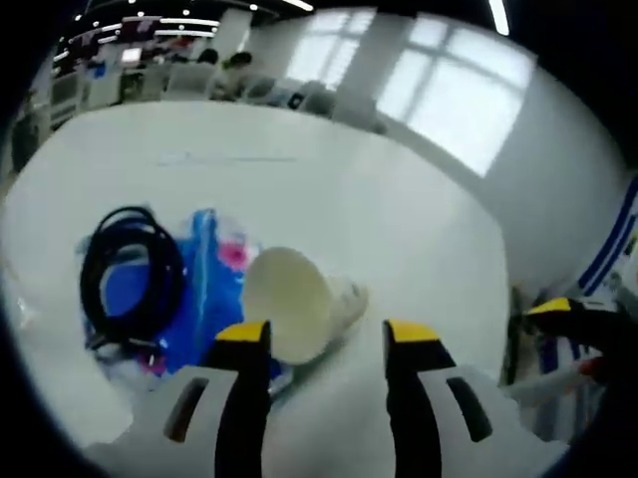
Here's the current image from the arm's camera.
[request] Taking depth into account, what's the distance between the paper cup near (288,302) and the spot at (465,109)? Give it in meters.
[reply] Around 2.566 m.
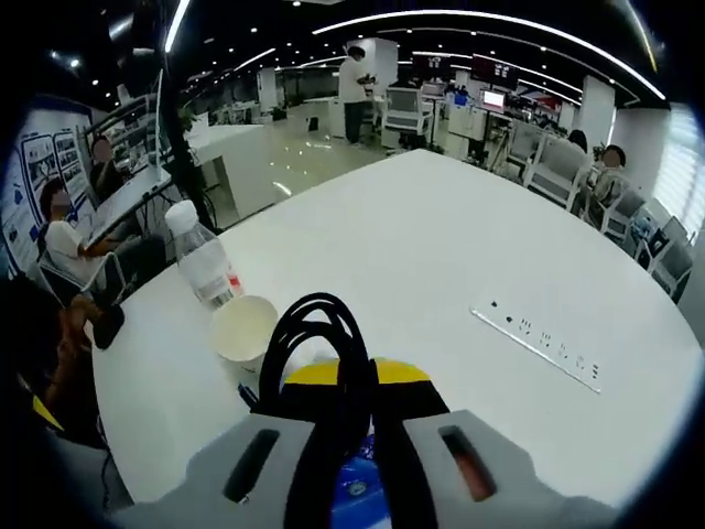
[request] Taking depth into account, what's the distance between the spot at (191,384) and the white worktop near (441,265)? Give it in meters.
[reply] Around 0.404 m.
